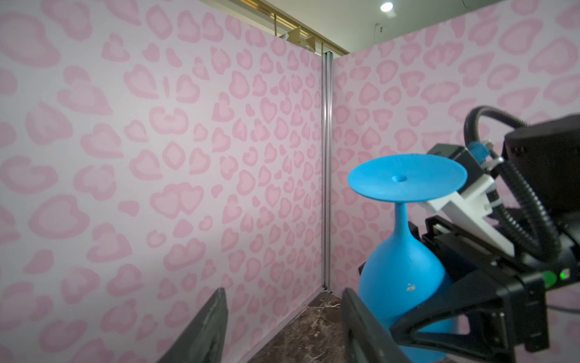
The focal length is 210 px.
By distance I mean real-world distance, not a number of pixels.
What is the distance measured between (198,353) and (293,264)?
792mm

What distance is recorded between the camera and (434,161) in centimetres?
16.0

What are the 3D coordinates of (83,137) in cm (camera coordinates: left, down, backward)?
(37.1, -7.3, -35.4)

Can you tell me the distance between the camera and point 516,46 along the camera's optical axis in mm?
537

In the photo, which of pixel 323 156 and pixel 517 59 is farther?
pixel 323 156

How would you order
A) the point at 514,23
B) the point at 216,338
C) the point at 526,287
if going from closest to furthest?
the point at 216,338 < the point at 526,287 < the point at 514,23

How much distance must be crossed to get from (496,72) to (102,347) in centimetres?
109.5

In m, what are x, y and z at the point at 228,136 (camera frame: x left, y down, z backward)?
(0.174, -0.116, -0.569)

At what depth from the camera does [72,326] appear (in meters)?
0.355

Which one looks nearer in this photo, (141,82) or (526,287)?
(526,287)

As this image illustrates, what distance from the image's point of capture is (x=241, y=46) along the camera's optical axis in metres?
0.577

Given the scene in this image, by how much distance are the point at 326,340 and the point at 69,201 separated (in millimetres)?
769

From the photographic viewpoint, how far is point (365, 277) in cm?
19.7

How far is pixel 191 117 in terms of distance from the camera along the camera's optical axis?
49.2 centimetres

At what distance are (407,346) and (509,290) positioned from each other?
0.266 ft

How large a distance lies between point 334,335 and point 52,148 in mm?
860

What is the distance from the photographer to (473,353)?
155mm

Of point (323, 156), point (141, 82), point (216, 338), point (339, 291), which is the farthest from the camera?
point (339, 291)

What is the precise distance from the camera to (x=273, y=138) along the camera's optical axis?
0.692 m

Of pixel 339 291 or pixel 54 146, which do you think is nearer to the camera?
pixel 54 146

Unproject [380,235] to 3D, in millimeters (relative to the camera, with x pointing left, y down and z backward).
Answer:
(-352, 197, -813)

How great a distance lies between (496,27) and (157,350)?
1.125 meters

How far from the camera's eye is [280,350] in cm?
65.5
